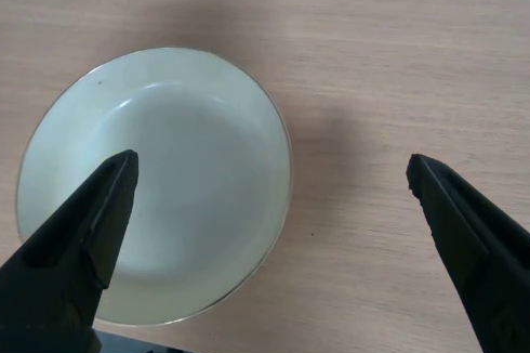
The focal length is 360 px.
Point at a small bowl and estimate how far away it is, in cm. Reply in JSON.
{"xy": [168, 103], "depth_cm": 21.3}
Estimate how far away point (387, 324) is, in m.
0.158
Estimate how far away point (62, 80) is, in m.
0.232
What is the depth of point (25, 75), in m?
0.237
